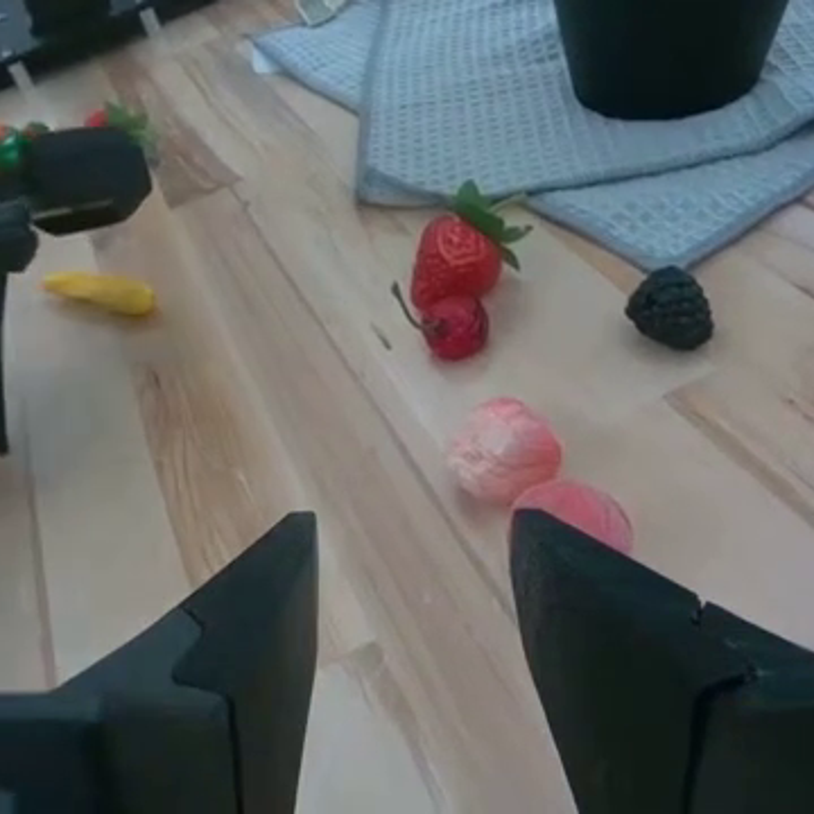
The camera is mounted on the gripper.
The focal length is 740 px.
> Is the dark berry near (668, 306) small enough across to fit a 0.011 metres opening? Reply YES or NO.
NO
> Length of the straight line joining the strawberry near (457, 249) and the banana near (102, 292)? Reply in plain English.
Measured in 3D, the distance from the strawberry near (457, 249) to the banana near (102, 292) is 0.158 metres.
